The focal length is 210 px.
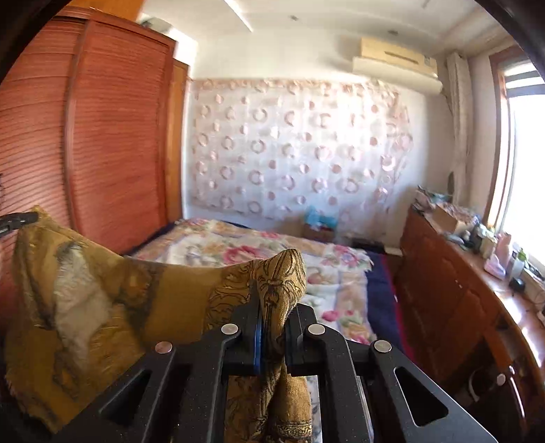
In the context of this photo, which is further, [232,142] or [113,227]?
[232,142]

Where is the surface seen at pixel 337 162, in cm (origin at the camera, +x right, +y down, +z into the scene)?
(59.9, -55.1, 190.4)

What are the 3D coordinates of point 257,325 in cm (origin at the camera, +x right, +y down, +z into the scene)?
(-0.6, 4.1, 8.0)

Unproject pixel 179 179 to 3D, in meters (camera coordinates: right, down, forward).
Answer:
(-1.008, -0.469, 2.217)

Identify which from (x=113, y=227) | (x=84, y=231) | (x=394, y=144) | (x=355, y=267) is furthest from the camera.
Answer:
(x=394, y=144)

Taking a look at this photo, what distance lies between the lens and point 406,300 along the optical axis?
1.54m

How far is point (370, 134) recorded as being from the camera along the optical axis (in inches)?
68.87

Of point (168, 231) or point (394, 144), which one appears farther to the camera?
point (394, 144)

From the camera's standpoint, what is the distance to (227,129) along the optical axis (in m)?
2.00

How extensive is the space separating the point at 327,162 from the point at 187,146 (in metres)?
1.47

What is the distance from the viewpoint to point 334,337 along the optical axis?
0.07 metres

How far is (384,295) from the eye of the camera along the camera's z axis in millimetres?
956

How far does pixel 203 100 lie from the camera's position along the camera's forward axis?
1949 mm

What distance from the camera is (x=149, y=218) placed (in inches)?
46.92

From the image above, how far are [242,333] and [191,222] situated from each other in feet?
5.04

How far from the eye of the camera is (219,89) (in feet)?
6.18

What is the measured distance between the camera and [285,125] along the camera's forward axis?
6.202 ft

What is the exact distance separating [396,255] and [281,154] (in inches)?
57.73

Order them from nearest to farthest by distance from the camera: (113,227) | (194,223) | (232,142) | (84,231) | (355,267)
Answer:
1. (84,231)
2. (113,227)
3. (355,267)
4. (194,223)
5. (232,142)

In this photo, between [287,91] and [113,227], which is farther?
[287,91]

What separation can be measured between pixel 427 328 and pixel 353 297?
0.82 m

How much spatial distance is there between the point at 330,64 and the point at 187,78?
4.768 ft

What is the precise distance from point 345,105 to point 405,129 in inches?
23.89
